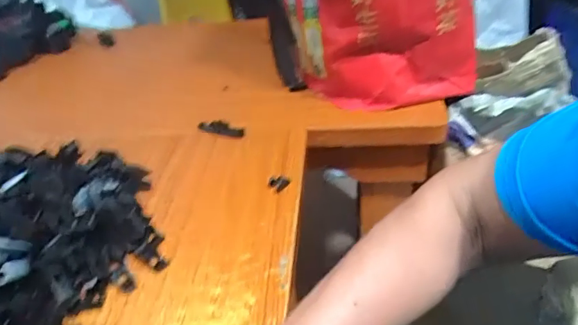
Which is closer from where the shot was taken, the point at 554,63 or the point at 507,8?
the point at 554,63

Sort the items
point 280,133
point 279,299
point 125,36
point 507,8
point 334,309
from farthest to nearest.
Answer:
point 507,8 → point 125,36 → point 280,133 → point 279,299 → point 334,309

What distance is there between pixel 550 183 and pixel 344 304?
0.497ft

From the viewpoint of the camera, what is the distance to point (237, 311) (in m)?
0.430

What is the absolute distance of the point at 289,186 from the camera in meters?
0.571

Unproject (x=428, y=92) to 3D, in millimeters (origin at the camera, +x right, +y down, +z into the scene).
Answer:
(209, -104, 721)

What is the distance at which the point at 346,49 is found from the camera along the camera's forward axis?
0.674 meters

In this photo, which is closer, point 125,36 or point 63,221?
point 63,221

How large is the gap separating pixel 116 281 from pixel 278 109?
36.7 cm

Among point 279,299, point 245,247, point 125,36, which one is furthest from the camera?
point 125,36

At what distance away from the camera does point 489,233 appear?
33.9 centimetres

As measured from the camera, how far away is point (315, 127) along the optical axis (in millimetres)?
691

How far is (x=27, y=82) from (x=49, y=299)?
0.627 meters

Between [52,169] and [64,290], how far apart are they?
0.612ft

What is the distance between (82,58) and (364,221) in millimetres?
688

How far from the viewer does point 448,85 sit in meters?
0.721

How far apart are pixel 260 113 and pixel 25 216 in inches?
14.46

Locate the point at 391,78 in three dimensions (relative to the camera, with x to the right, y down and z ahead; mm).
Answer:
(150, -122, 704)

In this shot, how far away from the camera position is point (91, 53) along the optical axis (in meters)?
1.019

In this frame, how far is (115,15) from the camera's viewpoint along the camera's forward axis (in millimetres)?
1601

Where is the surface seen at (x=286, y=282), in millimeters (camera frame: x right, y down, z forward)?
(-3, 116, 452)

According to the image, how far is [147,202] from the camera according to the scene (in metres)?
0.574

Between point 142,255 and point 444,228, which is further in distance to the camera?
point 142,255
